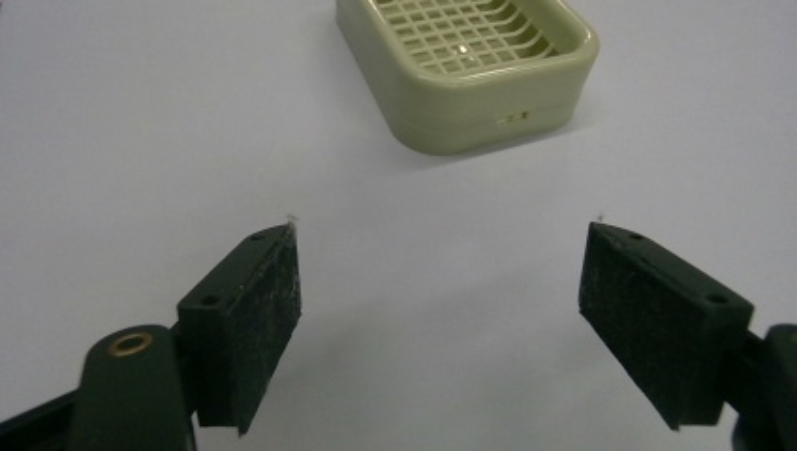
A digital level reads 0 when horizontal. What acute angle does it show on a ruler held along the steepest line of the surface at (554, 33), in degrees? 73
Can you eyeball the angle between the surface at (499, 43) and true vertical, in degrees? 87
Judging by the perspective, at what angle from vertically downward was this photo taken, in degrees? 34
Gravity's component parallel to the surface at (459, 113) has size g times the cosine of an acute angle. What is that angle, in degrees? 7
